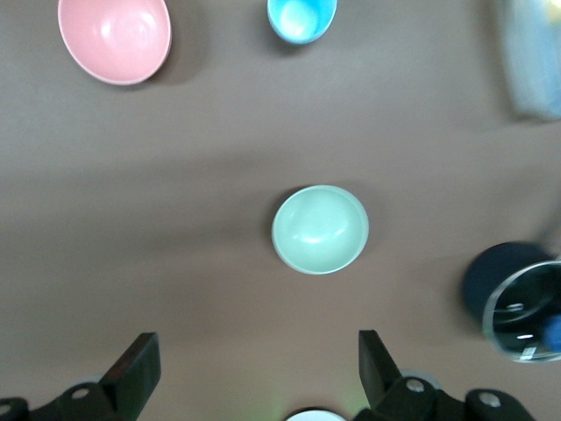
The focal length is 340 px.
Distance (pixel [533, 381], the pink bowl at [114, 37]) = 90.1 centimetres
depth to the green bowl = 53.8 centimetres
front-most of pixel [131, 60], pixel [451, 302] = pixel [131, 60]
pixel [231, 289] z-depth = 57.4 centimetres
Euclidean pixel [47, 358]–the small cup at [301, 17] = 71.8 centimetres
